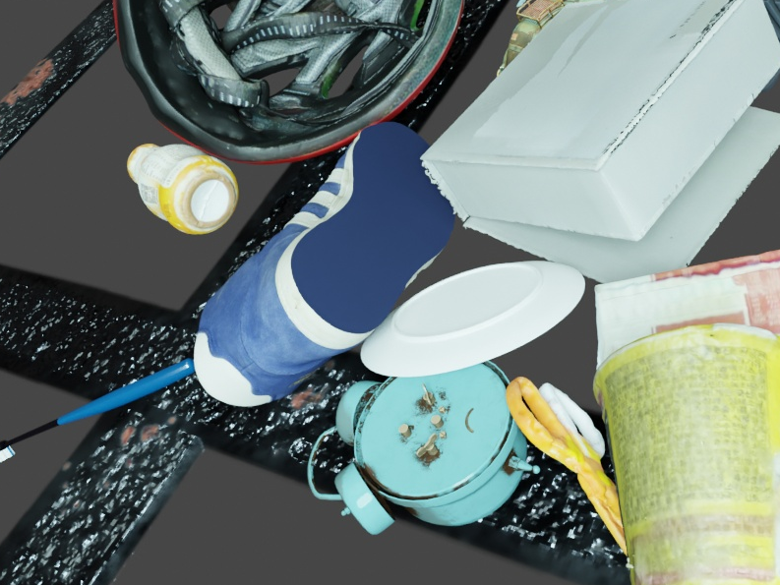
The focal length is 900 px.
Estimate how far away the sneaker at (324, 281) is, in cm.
58.2
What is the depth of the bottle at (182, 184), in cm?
72.1
